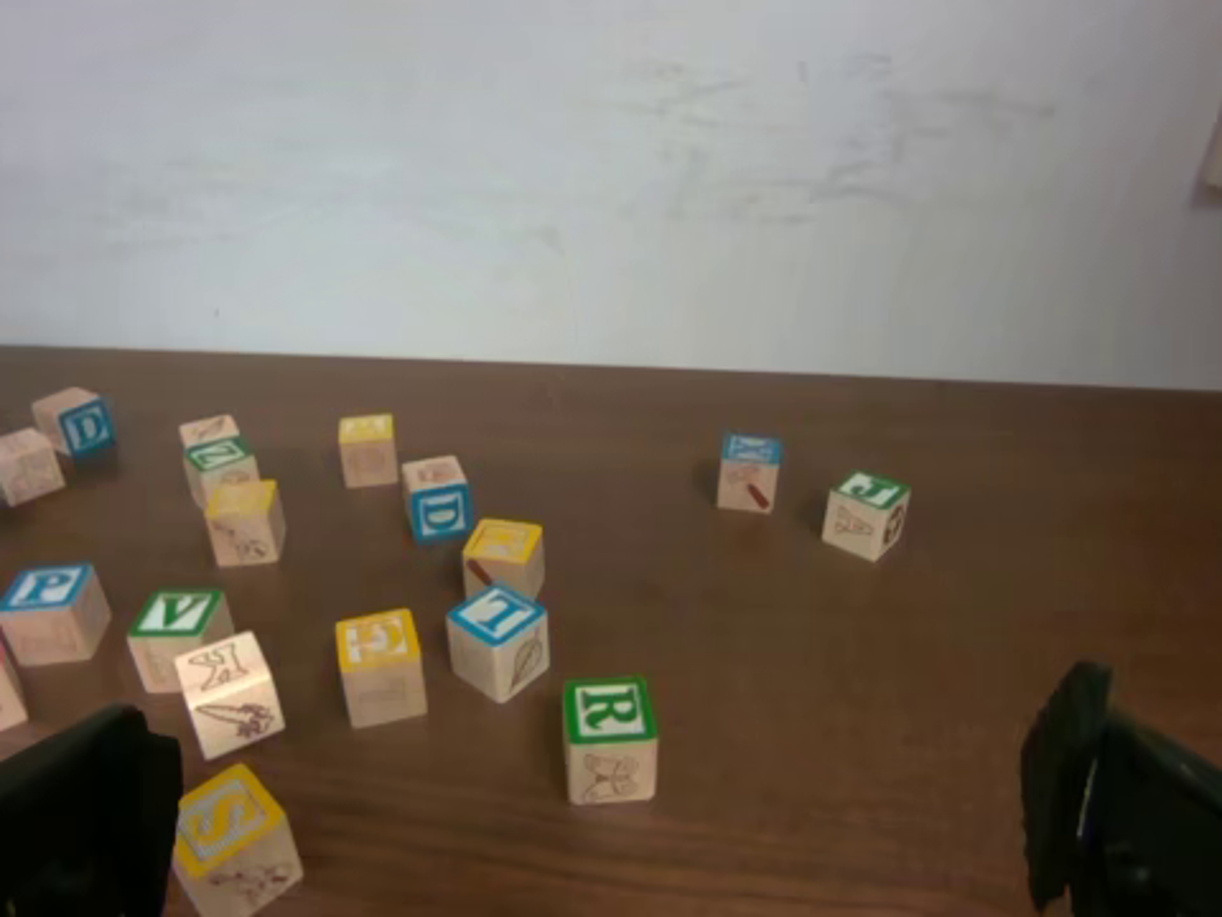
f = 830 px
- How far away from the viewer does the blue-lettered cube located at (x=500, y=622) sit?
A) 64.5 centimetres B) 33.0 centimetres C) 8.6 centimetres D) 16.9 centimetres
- B
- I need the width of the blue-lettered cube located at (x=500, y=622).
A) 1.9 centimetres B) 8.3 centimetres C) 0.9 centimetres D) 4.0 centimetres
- D
